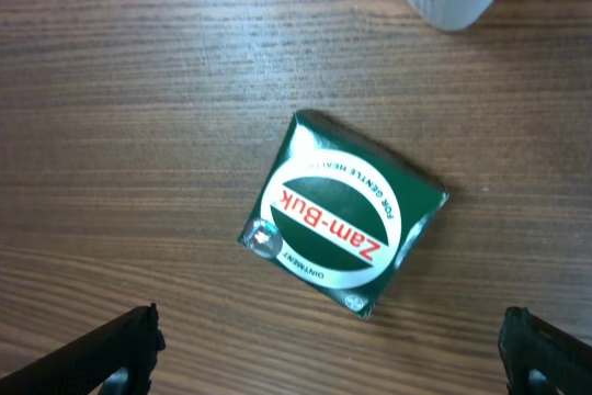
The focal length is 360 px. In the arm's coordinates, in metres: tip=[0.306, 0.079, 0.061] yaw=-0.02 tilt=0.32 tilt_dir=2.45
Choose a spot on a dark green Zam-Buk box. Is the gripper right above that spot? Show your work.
Dark green Zam-Buk box: at (346, 207)
Spot straight below the gripper: (358, 258)
Error right in the picture: about -0.005 m
Error up in the picture: about 0.020 m
Picture right, in the arm's axes = (cos(yaw), sin(yaw)) = (cos(-0.02), sin(-0.02)) = (1.000, -0.020)
Picture up, in the arm's axes = (-sin(yaw), cos(yaw)) = (0.020, 1.000)
Move = error right * picture right + error up * picture up = -0.005 * (1.000, -0.020) + 0.020 * (0.020, 1.000) = (-0.005, 0.020) m
Goal = tip + move = (0.306, 0.079) + (-0.005, 0.020) = (0.301, 0.099) m
Length of the move = sqrt((-0.005)^2 + 0.020^2) = 0.021 m
Lined up (within 0.02 m)? 0.021 >= 0.02, so no
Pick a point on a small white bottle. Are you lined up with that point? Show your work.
Small white bottle: at (452, 15)
Spot straight below the gripper: (358, 258)
Error right in the picture: about 0.028 m
Error up in the picture: about 0.090 m
Picture right, in the arm's axes = (cos(yaw), sin(yaw)) = (cos(-0.02), sin(-0.02)) = (1.000, -0.020)
Picture up, in the arm's axes = (-sin(yaw), cos(yaw)) = (0.020, 1.000)
Move = error right * picture right + error up * picture up = 0.028 * (1.000, -0.020) + 0.090 * (0.020, 1.000) = (0.030, 0.089) m
Goal = tip + move = (0.306, 0.079) + (0.030, 0.089) = (0.336, 0.168) m
Length of the move = sqrt(0.030^2 + 0.089^2) = 0.094 m
Lined up (within 0.02 m)? 0.094 >= 0.02, so no
